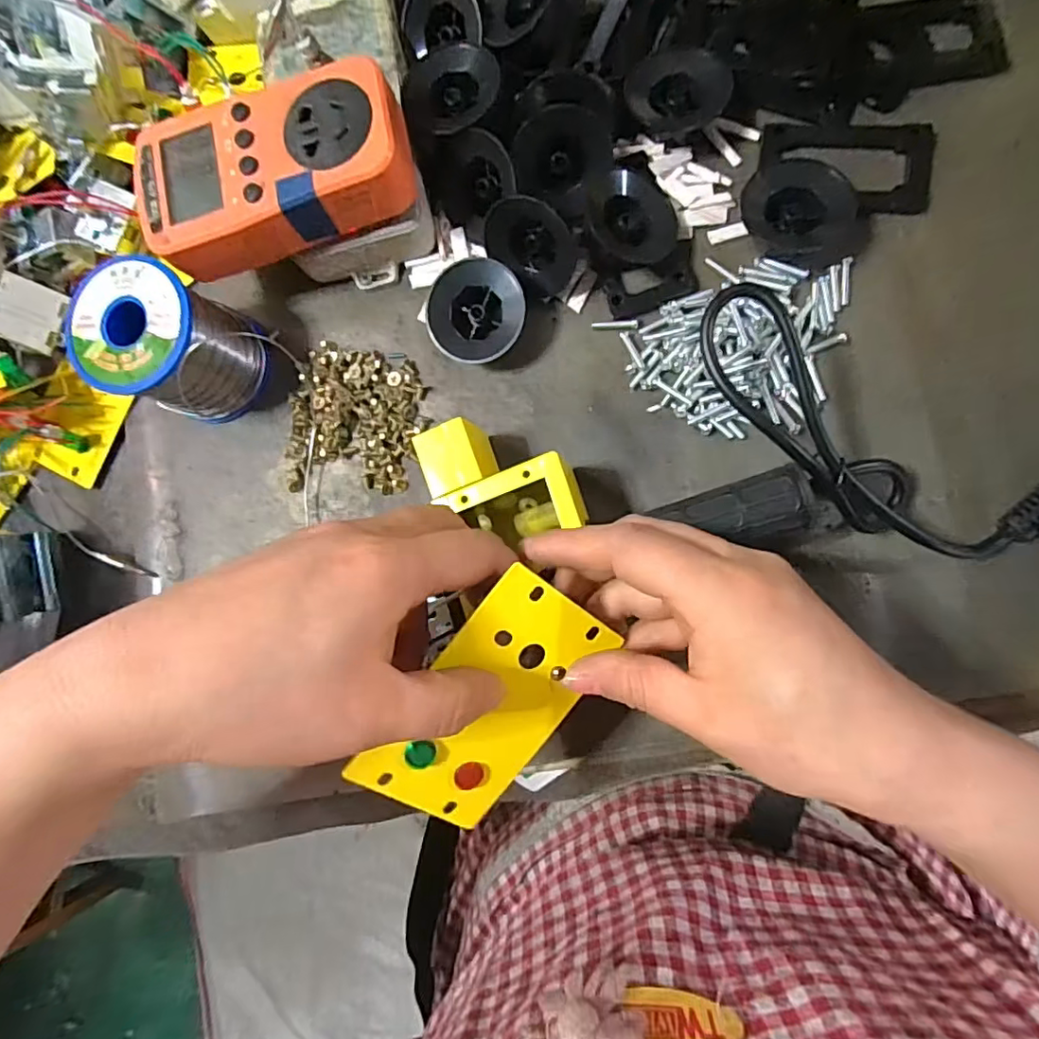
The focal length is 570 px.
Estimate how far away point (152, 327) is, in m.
0.27
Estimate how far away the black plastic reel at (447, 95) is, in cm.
27.8
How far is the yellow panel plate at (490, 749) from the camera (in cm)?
20.7
